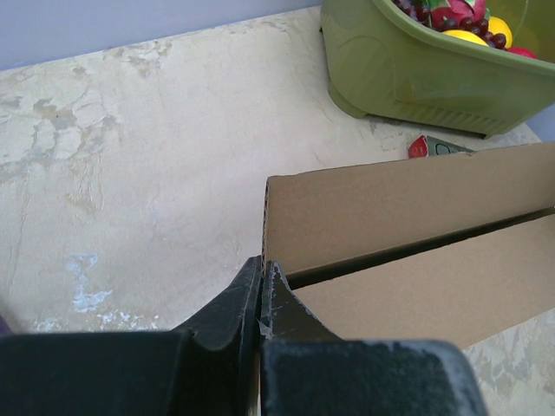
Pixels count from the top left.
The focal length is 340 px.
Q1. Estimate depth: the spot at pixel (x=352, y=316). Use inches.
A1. approx. 7.0 in

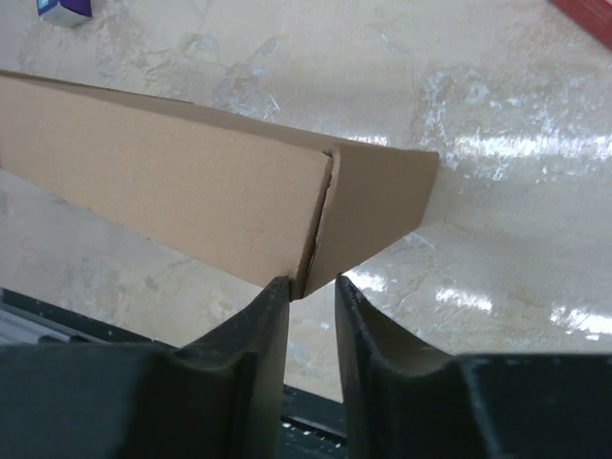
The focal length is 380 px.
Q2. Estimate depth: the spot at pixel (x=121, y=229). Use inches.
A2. approx. 18.9 in

